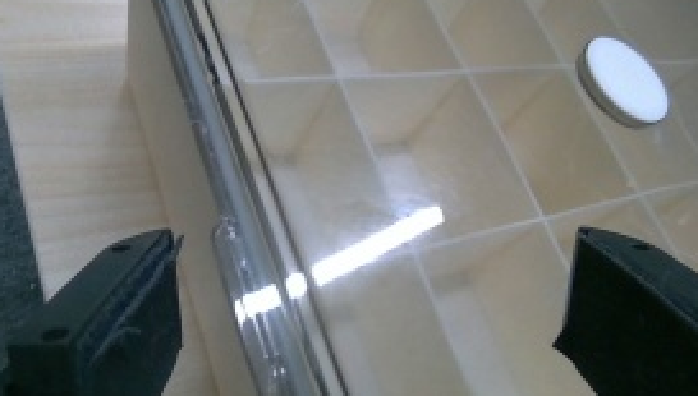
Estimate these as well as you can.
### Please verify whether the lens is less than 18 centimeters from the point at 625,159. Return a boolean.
False

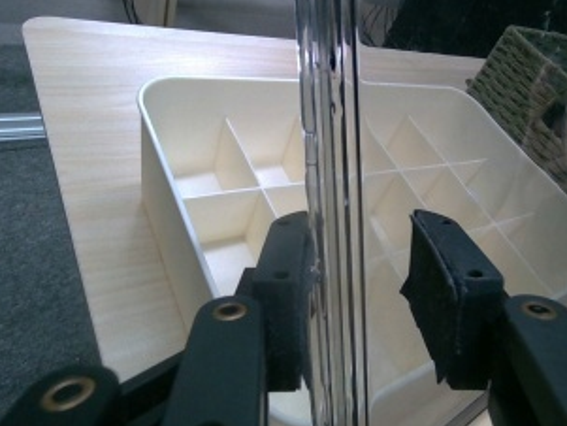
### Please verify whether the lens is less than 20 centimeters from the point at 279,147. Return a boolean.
False

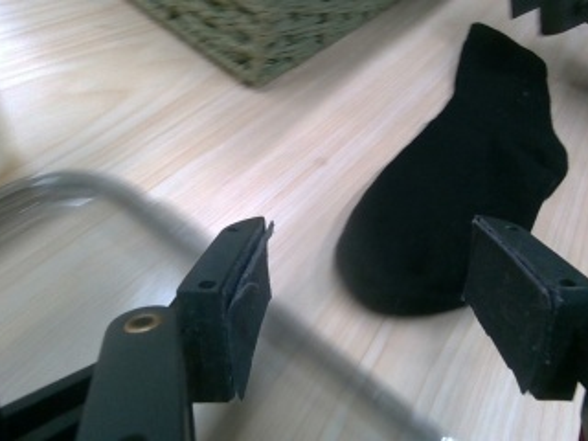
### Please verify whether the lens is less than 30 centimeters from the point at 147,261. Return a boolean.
True

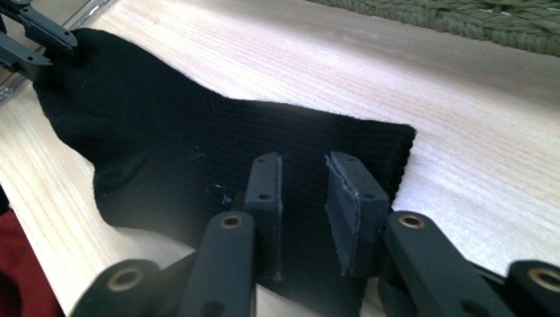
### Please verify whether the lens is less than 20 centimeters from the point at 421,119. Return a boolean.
True

